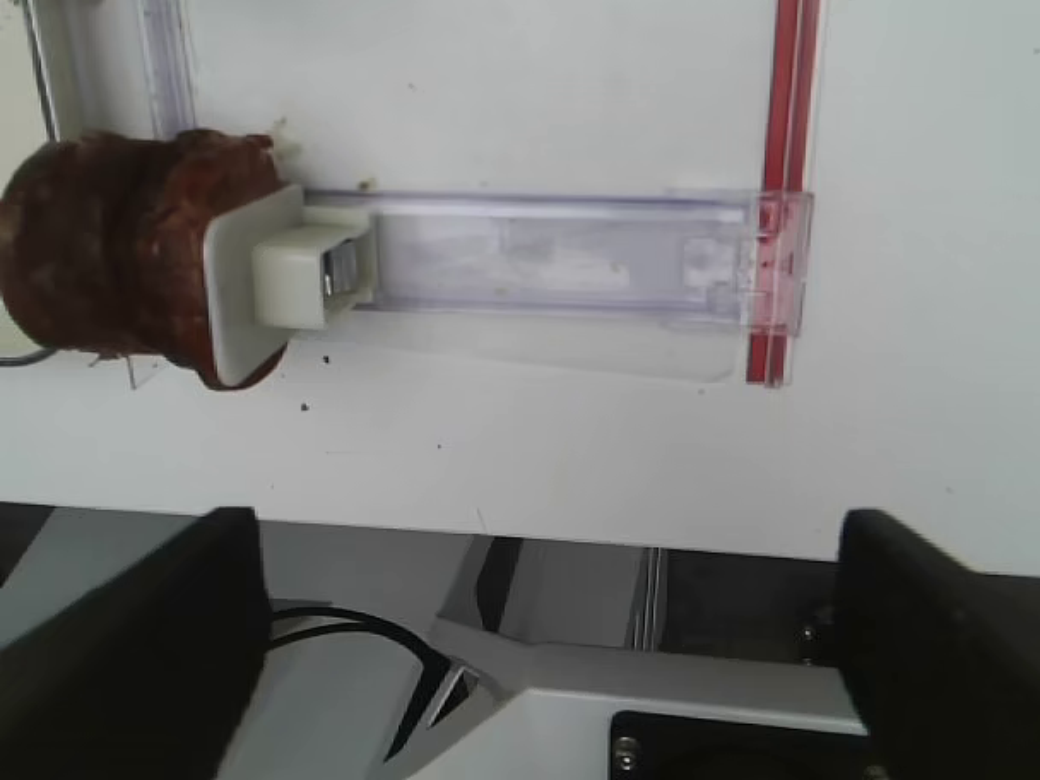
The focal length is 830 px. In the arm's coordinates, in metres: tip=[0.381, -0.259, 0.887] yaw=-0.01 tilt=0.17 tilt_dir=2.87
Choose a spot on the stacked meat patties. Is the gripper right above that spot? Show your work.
Stacked meat patties: at (120, 259)
Spot straight below the gripper: (619, 317)
Offset right in the image ≈ -0.106 m
Offset up in the image ≈ 0.026 m
Image right, in the arm's axes = (cos(yaw), sin(yaw)) = (cos(-0.01), sin(-0.01)) = (1.000, -0.010)
Image up, in the arm's axes = (-sin(yaw), cos(yaw)) = (0.010, 1.000)
Move = offset right * image right + offset up * image up = -0.106 * (1.000, -0.010) + 0.026 * (0.010, 1.000) = (-0.106, 0.027) m
Goal = tip + move = (0.381, -0.259) + (-0.106, 0.027) = (0.275, -0.232) m
Length of the move = sqrt((-0.106)^2 + 0.027^2) = 0.109 m
Lined up (within 0.02 m)? 0.109 >= 0.02, so no
